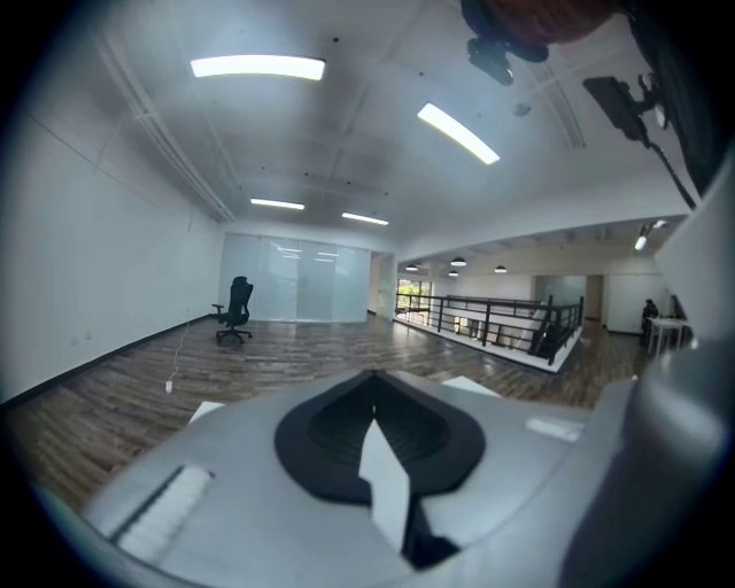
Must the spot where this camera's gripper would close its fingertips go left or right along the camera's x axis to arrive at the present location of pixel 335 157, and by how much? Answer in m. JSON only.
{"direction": "left", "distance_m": 0.622}

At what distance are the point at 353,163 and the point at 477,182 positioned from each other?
2.475m

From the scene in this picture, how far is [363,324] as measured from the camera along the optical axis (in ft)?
15.223

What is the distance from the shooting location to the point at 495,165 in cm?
216.6

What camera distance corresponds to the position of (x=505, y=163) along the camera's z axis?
1999 millimetres

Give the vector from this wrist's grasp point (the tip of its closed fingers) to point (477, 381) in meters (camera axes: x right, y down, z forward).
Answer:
(1.264, 1.034, 1.585)

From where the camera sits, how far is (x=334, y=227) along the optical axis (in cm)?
460.6

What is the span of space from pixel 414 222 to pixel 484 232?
2.248 meters

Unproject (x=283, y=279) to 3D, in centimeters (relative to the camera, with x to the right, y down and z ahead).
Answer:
(-214.1, -23.6, 411.3)

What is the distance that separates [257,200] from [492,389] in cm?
482.5

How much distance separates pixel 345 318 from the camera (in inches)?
187.69

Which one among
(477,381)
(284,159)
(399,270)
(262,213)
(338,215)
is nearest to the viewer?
(477,381)

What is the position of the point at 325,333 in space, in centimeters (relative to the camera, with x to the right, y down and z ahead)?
(-89.1, 93.4, 351.0)

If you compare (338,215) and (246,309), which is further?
(338,215)

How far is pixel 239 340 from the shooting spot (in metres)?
2.437

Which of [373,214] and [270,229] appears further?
[373,214]

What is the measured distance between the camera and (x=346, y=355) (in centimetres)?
251.9

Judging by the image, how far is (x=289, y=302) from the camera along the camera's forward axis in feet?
13.722

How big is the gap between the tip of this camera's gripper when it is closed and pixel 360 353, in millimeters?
2699

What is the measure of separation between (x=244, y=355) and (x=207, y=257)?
275.1cm

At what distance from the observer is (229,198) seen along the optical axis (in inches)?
126.65

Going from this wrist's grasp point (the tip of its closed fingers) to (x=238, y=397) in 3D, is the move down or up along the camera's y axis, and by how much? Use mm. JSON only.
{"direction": "down", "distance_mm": 920}

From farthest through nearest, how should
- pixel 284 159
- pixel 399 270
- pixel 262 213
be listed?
pixel 399 270 → pixel 262 213 → pixel 284 159

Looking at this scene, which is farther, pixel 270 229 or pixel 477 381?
pixel 270 229

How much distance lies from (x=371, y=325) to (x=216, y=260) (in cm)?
425.9

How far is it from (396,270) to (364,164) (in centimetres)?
307.2

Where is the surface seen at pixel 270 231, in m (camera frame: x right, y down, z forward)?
(-2.479, -1.464, 3.956)
